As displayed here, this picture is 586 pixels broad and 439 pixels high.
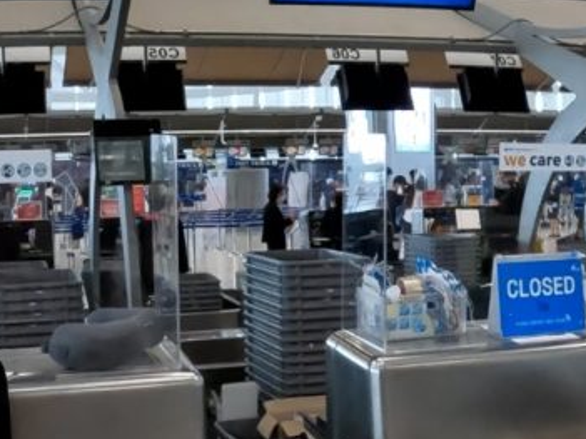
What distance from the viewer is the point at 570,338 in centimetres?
348

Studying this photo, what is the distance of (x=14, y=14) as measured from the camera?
10.9m

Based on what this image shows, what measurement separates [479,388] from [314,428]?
1328 millimetres

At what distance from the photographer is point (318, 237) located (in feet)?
46.5

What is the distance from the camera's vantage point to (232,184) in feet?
62.0

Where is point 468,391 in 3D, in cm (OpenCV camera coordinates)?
(58, 57, 328)

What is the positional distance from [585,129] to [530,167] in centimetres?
382

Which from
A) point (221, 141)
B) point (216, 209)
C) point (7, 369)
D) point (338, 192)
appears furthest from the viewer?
point (221, 141)

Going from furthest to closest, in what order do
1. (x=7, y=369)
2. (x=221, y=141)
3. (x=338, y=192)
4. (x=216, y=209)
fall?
(x=221, y=141)
(x=216, y=209)
(x=338, y=192)
(x=7, y=369)

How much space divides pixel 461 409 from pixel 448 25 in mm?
9430

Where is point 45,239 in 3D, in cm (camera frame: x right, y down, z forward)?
(-156, 13, 655)

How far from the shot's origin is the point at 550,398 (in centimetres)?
338

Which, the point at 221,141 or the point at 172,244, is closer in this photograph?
the point at 172,244

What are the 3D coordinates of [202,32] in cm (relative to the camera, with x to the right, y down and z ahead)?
(-95, -200, 1100)

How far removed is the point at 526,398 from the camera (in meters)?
3.35

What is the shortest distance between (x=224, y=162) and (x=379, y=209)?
55.6 ft

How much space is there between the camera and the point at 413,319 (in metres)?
3.49

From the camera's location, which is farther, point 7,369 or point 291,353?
point 291,353

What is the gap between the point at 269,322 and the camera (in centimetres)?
608

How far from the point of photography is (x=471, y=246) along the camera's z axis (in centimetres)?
662

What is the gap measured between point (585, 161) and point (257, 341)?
2.92 metres

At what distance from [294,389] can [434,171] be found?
152 centimetres

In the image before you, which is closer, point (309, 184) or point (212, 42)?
point (212, 42)
